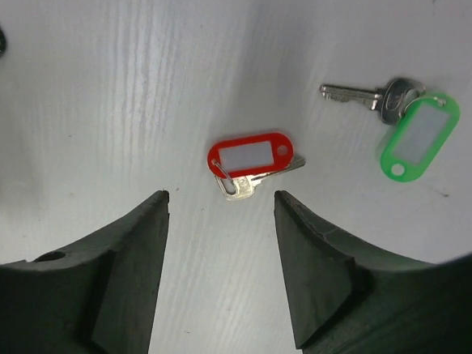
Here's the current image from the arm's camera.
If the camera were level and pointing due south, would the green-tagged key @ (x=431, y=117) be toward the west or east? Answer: West
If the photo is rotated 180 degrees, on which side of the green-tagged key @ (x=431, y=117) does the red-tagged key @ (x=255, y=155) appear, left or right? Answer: Right
